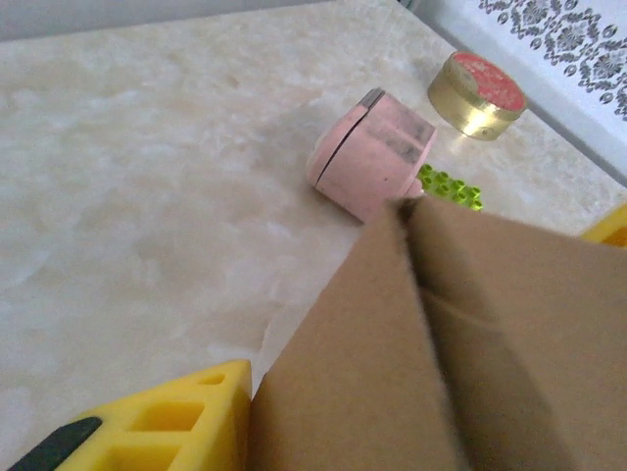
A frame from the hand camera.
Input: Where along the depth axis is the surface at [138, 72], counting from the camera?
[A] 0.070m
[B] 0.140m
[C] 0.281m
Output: C
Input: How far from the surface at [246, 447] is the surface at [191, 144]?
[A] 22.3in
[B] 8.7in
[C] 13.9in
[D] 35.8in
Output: B
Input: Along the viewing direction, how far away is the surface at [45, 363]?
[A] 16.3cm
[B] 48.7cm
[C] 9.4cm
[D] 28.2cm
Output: A
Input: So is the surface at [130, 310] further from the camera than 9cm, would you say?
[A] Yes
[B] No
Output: A
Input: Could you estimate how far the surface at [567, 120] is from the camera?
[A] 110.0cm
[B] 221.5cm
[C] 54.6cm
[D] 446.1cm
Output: C
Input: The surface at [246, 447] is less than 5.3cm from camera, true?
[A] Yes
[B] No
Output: B
